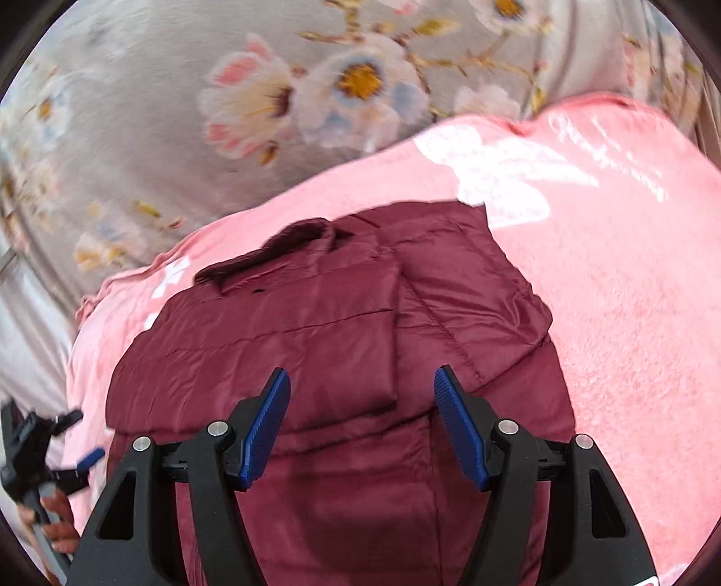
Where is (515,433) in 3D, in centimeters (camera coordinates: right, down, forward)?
(4.6, 3.9, 6.9)

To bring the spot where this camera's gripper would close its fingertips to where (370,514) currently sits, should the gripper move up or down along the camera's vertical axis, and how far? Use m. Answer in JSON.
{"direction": "down", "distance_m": 0.072}

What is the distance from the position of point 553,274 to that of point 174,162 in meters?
0.561

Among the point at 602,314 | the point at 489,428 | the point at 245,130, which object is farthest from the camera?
the point at 245,130

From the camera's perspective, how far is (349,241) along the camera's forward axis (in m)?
0.280

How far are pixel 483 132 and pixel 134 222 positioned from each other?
0.702 meters

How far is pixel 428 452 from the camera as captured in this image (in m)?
0.129

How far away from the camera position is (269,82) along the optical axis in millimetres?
297

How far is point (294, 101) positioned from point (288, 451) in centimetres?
44.0

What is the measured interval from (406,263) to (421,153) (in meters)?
0.269

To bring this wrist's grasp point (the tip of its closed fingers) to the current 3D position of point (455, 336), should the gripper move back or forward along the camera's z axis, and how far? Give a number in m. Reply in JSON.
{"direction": "forward", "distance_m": 0.041}

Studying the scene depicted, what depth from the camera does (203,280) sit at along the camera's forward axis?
36.5 cm

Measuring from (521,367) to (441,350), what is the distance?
5.0cm

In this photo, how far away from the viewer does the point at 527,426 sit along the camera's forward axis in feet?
0.374

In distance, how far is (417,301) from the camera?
7.59 inches

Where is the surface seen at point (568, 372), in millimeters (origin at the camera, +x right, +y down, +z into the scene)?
(126, 42, 134)

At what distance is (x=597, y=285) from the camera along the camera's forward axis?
0.158 m

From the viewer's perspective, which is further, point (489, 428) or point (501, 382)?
point (501, 382)

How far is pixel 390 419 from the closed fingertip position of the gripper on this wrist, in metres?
0.038

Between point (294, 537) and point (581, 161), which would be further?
point (581, 161)

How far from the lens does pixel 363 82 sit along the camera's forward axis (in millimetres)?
325

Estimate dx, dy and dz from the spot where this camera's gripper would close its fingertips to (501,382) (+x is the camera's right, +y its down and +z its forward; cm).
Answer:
(7.6, 0.7, 0.8)

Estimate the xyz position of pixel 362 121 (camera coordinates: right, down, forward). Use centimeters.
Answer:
(0.0, -29.4, 38.6)

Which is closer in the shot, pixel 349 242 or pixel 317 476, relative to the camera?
pixel 317 476

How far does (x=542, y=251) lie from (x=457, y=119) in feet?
1.064

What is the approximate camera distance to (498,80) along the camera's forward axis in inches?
12.46

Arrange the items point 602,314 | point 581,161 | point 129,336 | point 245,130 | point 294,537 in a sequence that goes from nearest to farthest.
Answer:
point 294,537
point 602,314
point 581,161
point 245,130
point 129,336
